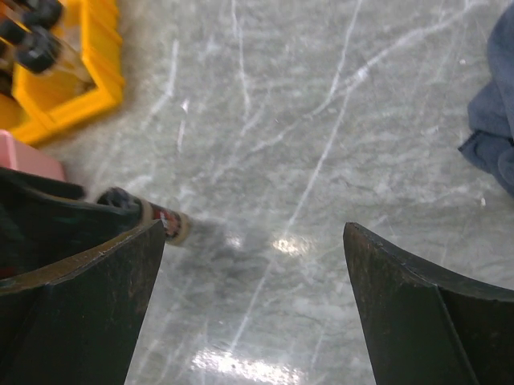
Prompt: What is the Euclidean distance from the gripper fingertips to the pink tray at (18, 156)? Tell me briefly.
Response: Right now, the pink tray at (18, 156) is 39.9 centimetres from the gripper tips.

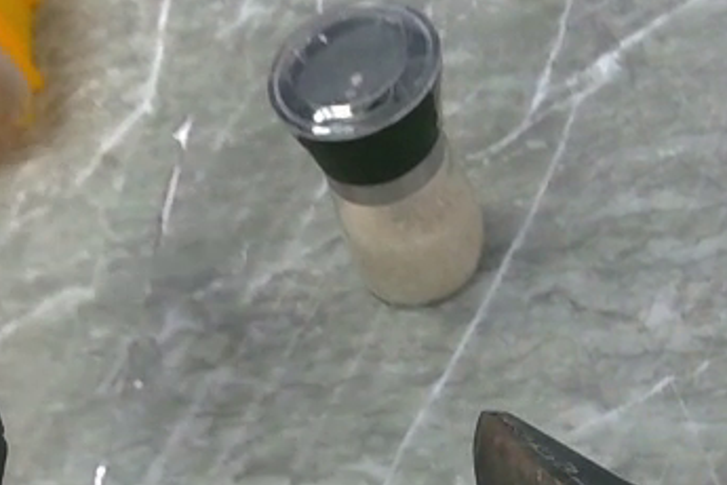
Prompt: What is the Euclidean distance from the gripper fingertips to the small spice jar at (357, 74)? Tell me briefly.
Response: Right now, the small spice jar at (357, 74) is 17.9 centimetres from the gripper tips.

